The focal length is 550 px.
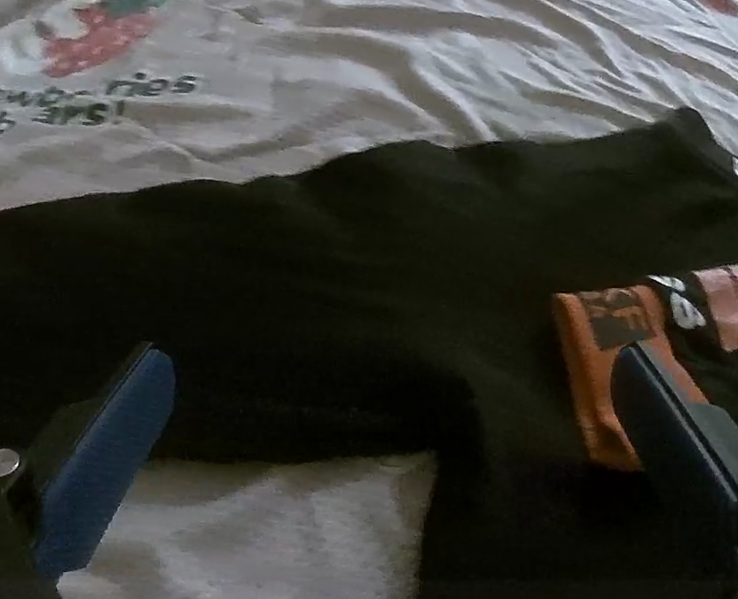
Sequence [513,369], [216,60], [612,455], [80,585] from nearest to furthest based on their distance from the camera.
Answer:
[80,585] < [612,455] < [513,369] < [216,60]

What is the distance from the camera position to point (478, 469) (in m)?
0.18

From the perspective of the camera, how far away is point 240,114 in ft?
0.93

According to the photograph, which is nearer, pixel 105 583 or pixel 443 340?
pixel 105 583

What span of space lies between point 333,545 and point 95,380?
10.4cm

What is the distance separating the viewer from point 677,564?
0.519 ft

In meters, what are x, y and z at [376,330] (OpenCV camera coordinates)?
(0.003, 0.012, 0.208)

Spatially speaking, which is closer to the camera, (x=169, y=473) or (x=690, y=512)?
(x=690, y=512)

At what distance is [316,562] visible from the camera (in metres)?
0.17

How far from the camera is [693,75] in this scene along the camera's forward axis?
0.35m

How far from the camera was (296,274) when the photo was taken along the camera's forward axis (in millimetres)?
223

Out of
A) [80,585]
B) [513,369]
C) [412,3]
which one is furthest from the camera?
[412,3]

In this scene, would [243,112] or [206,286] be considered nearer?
[206,286]

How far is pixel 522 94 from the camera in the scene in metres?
0.32

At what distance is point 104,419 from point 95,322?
132 millimetres

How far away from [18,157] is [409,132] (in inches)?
8.84

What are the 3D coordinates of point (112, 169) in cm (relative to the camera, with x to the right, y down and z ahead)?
(-13.4, -6.3, 25.6)

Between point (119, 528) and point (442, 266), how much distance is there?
16.4 centimetres

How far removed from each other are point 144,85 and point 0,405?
20.9 cm

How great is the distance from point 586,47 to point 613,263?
0.700 ft

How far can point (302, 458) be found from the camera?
18.5cm

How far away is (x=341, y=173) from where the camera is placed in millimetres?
257

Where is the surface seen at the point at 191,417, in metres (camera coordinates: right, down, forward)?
(-0.062, 0.043, 0.184)
